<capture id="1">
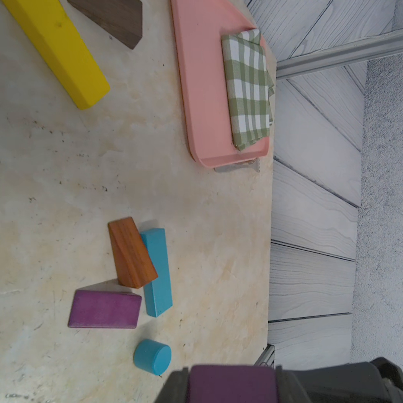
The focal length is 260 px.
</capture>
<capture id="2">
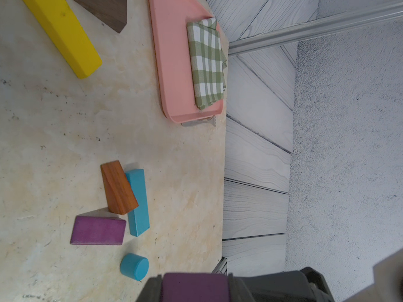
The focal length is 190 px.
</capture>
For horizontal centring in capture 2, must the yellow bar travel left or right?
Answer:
right
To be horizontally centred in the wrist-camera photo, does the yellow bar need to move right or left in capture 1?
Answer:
right
